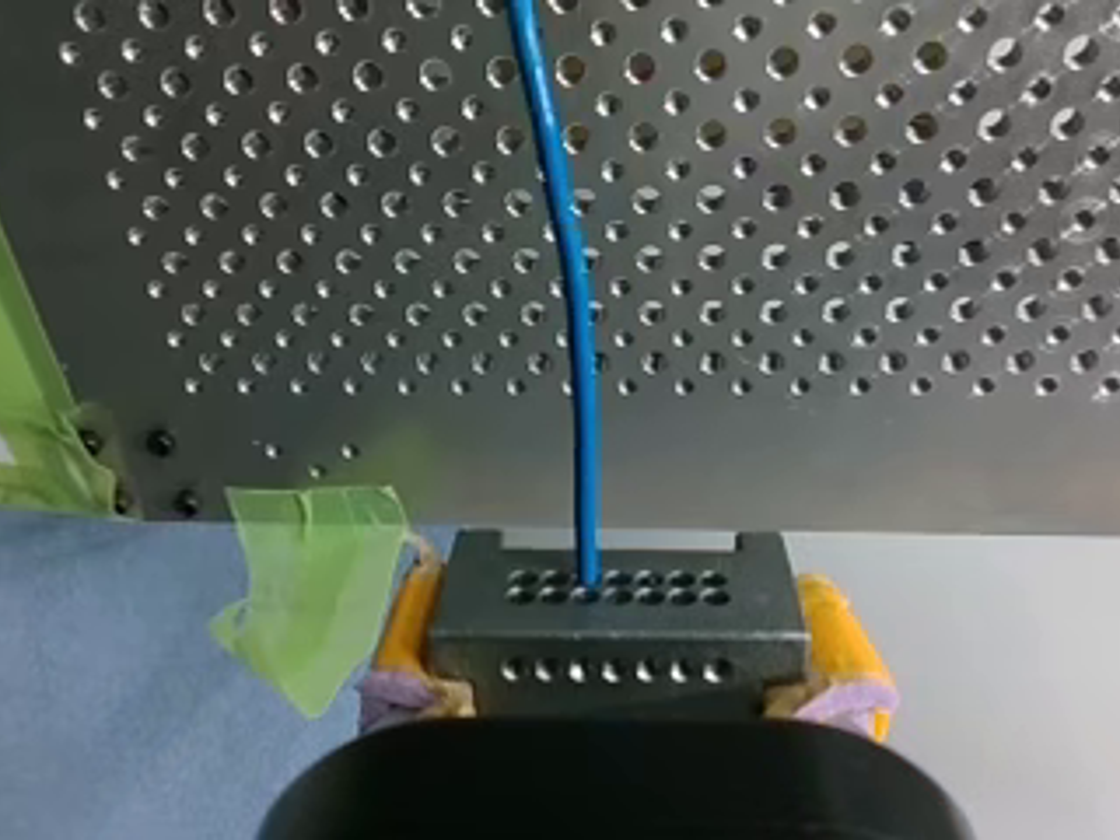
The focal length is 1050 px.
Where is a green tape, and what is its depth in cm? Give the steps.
Position in the image: (320, 533)
Edge pixels: (292, 703), (321, 491)
Size in the image = √((321 − 292)² + (703 − 491)²) = 214 px
Real size ≈ 8.5 cm
Depth = focal length × real size ÷ size in the image = 1050 × 8.5 ÷ 214 = 41.7 cm
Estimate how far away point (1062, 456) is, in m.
0.37
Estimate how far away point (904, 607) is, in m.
0.44
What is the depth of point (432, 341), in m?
0.37
